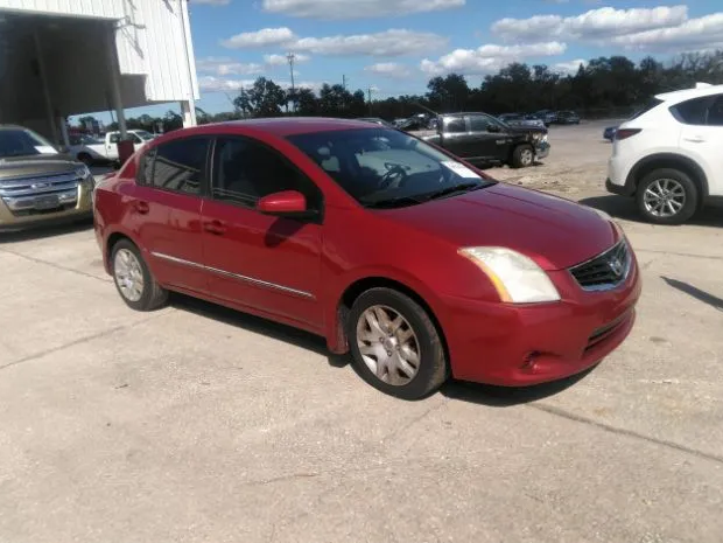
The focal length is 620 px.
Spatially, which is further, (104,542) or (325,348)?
(325,348)

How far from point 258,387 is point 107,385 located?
1033 mm

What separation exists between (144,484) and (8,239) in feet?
27.2

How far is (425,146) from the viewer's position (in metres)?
4.88

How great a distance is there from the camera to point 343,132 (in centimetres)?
450

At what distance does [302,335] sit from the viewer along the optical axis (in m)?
4.74

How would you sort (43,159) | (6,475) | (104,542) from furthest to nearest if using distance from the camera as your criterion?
1. (43,159)
2. (6,475)
3. (104,542)

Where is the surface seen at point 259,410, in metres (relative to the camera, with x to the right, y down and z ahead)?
(-0.60, 0.81, 3.64)

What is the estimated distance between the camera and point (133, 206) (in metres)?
5.20

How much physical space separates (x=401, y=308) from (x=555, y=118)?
66.6 m

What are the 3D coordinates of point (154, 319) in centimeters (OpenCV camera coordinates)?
(-178, 41, 537)

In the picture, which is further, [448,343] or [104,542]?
[448,343]

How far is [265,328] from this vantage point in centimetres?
494

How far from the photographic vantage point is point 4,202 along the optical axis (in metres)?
8.94

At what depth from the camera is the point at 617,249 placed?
365 centimetres

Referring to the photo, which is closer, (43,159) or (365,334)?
(365,334)

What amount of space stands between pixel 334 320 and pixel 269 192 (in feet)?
3.27

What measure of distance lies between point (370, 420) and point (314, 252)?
3.50ft

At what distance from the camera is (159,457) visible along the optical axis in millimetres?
3203

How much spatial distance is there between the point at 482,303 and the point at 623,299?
905 mm

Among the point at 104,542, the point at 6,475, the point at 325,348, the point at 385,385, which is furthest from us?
the point at 325,348

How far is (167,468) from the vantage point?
3.09 metres

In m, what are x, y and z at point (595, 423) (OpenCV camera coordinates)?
(1.23, 0.80, 3.27)
